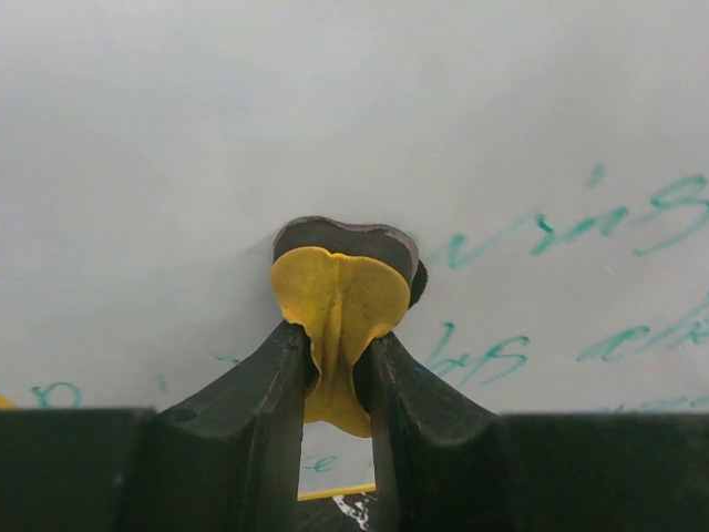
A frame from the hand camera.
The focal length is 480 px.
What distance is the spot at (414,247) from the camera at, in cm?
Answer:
12.9 cm.
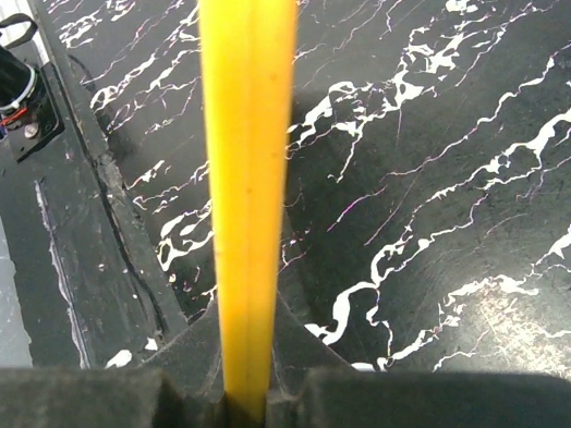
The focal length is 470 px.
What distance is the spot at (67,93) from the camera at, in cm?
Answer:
53.3 cm.
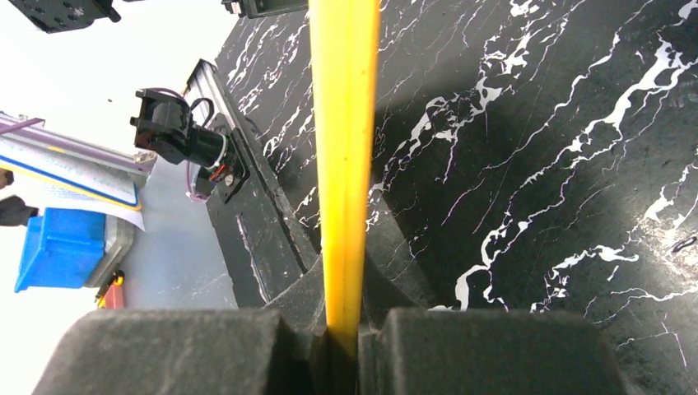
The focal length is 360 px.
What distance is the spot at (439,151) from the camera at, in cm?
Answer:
33.6 cm.
